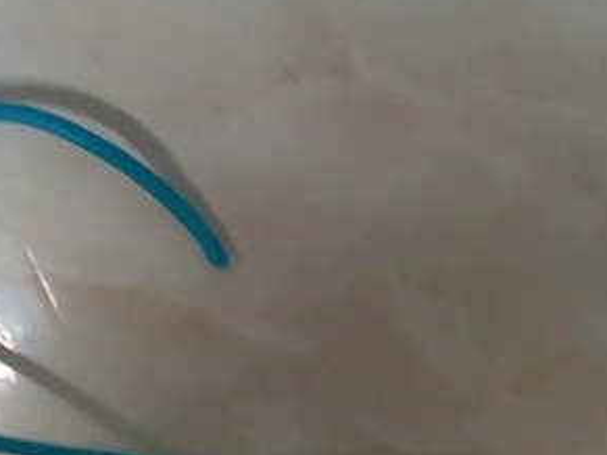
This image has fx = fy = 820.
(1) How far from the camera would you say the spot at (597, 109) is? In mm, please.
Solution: 81 mm
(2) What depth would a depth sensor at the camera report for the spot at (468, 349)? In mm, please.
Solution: 87 mm
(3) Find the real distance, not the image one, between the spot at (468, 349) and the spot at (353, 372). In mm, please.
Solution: 13 mm
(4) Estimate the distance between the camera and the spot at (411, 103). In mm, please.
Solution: 81 mm
